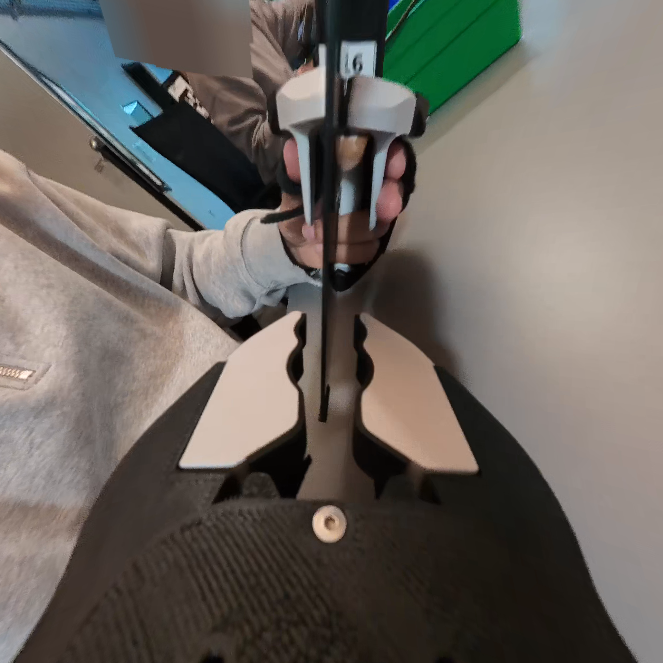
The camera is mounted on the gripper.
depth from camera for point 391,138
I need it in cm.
11.7 centimeters.
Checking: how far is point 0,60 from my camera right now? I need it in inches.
104.9 inches from the camera.
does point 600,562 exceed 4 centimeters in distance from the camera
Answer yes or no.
yes
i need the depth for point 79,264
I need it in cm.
28.2 centimeters or so.
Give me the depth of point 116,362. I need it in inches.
That's 10.4 inches.
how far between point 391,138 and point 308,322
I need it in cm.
That's roughly 19.5 centimeters.
